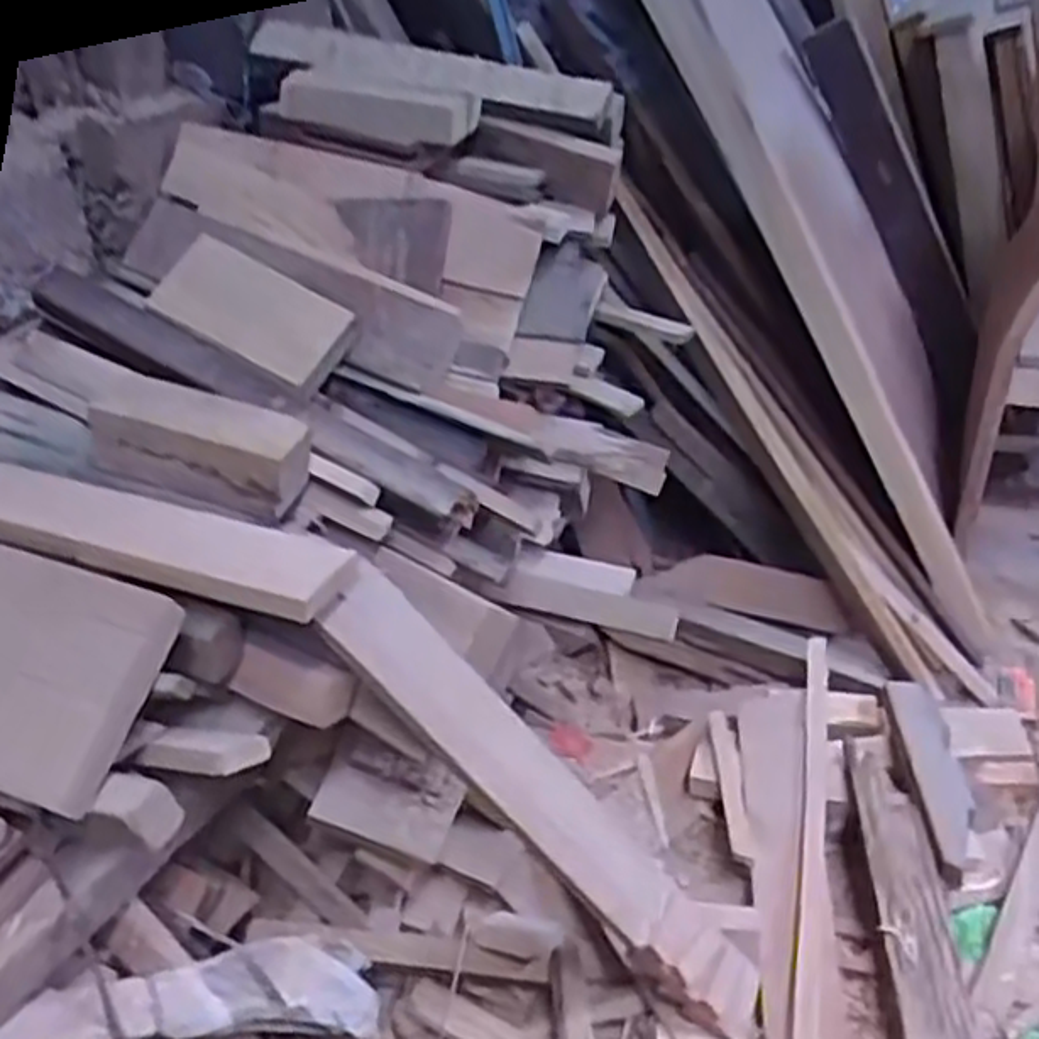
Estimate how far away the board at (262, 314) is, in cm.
120.6
